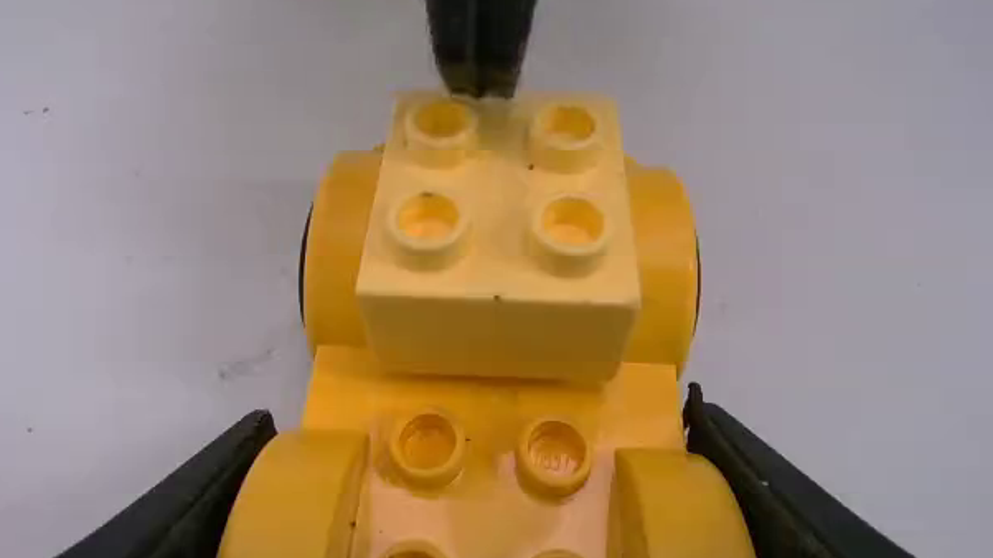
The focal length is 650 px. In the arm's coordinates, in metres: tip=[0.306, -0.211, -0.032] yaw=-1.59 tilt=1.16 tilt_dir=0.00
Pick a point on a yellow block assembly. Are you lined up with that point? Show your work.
Yellow block assembly: at (497, 340)
Spot straight below the gripper: (482, 443)
Gap right in the picture ≈ 0.003 m
Gap up in the picture ≈ 0.003 m
Picture right, in the arm's axes = (cos(yaw), sin(yaw)) = (cos(-1.59), sin(-1.59)) = (-0.019, -1.000)
Picture up, in the arm's axes = (-sin(yaw), cos(yaw)) = (1.000, -0.019)
Move = gap right · picture right + gap up · picture up = 0.003 · (-0.019, -1.000) + 0.003 · (1.000, -0.019) = (0.003, -0.003) m
Target = tip + move = (0.306, -0.211) + (0.003, -0.003) = (0.309, -0.214) m
Length of the move = √(0.003² + (-0.003)²) = 0.004 m
Lined up (within 0.02 m)? 0.004 < 0.02, so yes
